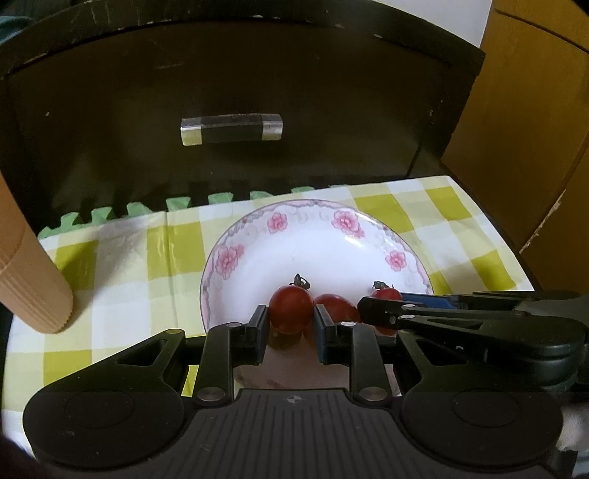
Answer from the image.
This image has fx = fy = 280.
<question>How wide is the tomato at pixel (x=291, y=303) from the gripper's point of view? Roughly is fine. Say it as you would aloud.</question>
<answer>twenty-four millimetres</answer>
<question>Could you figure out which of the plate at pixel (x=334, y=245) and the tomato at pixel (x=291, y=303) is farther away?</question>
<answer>the plate</answer>
